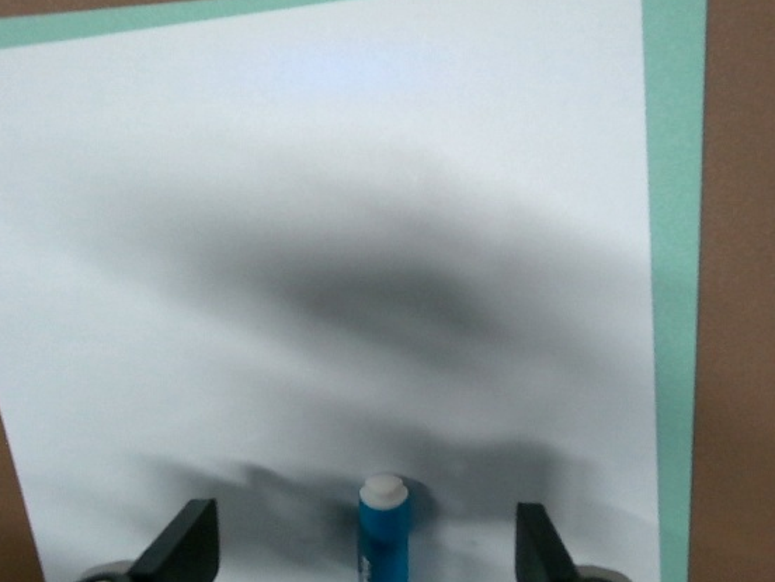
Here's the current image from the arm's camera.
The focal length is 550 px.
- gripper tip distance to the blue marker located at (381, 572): 2 centimeters.
